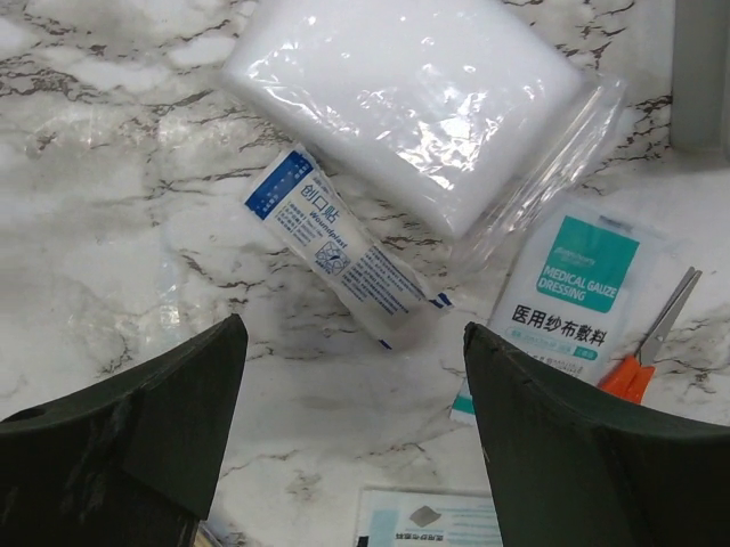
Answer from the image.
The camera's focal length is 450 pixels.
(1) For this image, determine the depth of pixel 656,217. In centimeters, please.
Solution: 18.0
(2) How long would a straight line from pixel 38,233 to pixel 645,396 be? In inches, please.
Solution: 10.2
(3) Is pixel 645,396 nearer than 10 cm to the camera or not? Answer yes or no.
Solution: no
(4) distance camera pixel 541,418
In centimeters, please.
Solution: 8.4
